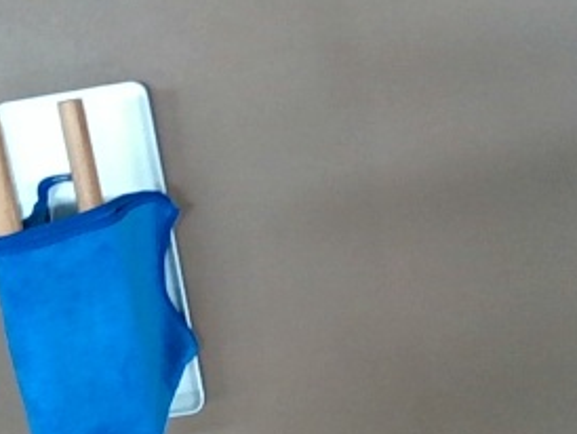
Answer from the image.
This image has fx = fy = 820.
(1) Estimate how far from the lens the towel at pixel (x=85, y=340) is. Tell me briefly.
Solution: It's about 46.5 centimetres away.
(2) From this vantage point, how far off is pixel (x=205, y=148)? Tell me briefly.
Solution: 56.4 centimetres or so.
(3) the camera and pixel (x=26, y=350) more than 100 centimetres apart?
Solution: No.
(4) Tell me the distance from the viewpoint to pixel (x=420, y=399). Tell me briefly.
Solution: About 60.3 centimetres from the camera.
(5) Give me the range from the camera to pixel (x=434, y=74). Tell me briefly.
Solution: Pixel (x=434, y=74) sits about 55.8 centimetres away.
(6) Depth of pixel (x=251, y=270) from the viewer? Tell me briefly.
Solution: Estimated at 58.1 centimetres.
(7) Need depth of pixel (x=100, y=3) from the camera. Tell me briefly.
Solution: About 54.2 centimetres.
